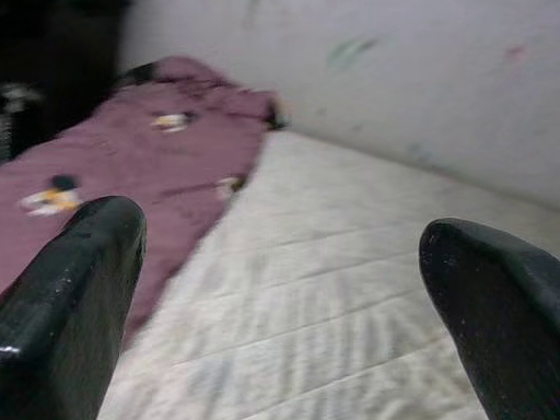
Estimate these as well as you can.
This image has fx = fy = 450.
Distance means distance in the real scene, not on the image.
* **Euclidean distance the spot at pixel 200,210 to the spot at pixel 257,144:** 0.380 m
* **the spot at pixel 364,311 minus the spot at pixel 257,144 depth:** -0.424 m
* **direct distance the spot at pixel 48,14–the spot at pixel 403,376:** 1.021 m
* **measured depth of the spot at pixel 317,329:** 0.643 m
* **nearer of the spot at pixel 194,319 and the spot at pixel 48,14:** The spot at pixel 194,319
